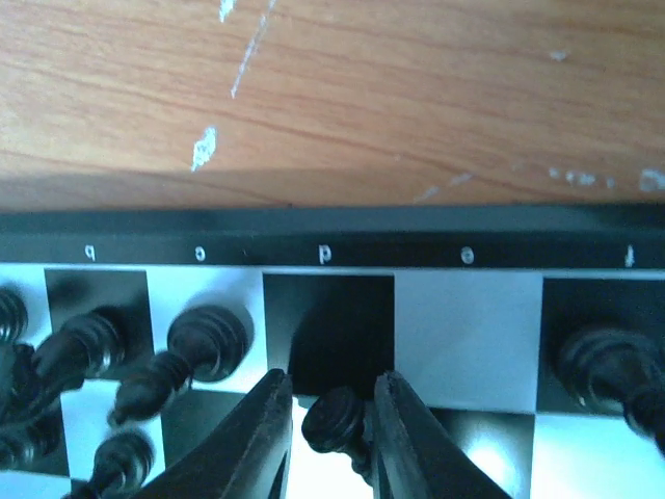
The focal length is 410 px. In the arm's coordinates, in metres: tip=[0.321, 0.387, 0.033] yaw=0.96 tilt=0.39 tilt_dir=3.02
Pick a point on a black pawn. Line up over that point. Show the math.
Black pawn: pixel (206, 338)
Going straight down, the gripper lands at: (338, 386)
Offset right in the image ≈ -0.029 m
Offset up in the image ≈ 0.012 m
Image right, in the arm's axes = (cos(yaw), sin(yaw)) = (cos(0.96), sin(0.96)) = (0.574, 0.819)
Image up, in the arm's axes = (-sin(yaw), cos(yaw)) = (-0.819, 0.574)
Move = offset right × image right + offset up × image up = -0.029 × (0.574, 0.819) + 0.012 × (-0.819, 0.574) = (-0.026, -0.017) m
New position = tip + move = (0.321, 0.387) + (-0.026, -0.017) = (0.295, 0.370) m
Length of the move = √((-0.026)² + (-0.017)²) = 0.031 m
Lined up before moving (within 0.02 m)? 0.031 ≥ 0.02, so no
